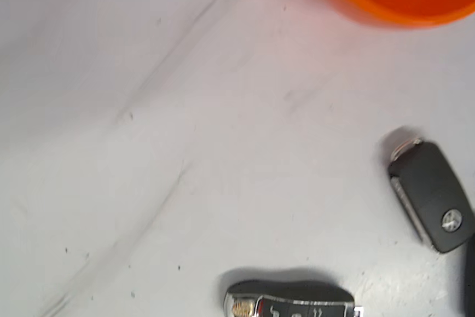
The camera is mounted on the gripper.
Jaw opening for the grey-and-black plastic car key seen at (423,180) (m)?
About 0.035 m.
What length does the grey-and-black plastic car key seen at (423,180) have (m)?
I'd guess 0.067 m.
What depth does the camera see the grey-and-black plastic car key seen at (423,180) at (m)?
0.217 m, roughly.
